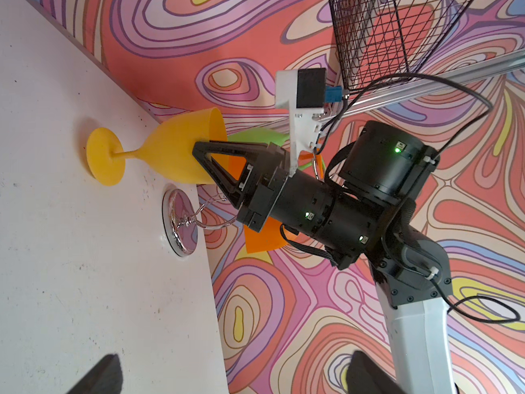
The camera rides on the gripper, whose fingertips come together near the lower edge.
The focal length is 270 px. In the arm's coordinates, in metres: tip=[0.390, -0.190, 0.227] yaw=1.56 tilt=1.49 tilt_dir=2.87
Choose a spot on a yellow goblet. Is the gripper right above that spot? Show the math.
Yellow goblet: pixel (164, 151)
Spot straight below the gripper: left of the image
Offset right in the image ≈ 0.036 m
Offset up in the image ≈ 0.250 m
Image right, in the arm's axes = (cos(yaw), sin(yaw)) = (cos(1.56), sin(1.56)) = (0.011, 1.000)
Image up, in the arm's axes = (-sin(yaw), cos(yaw)) = (-1.000, 0.011)
Move = offset right × image right + offset up × image up = 0.036 × (0.011, 1.000) + 0.250 × (-1.000, 0.011) = (-0.250, 0.039) m
Target = tip + move = (0.390, -0.190) + (-0.250, 0.039) = (0.140, -0.151) m
Length of the move = √((-0.250)² + 0.039²) = 0.253 m
Lined up (within 0.02 m)? 0.253 ≥ 0.02, so no
